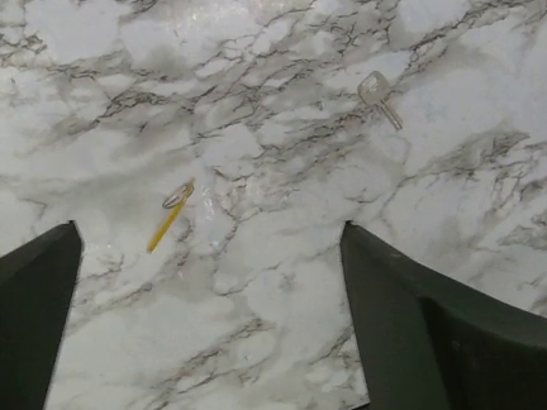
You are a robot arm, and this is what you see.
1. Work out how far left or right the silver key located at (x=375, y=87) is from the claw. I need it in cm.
11.9 cm to the right.
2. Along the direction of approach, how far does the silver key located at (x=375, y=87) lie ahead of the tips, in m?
Still 0.219 m.
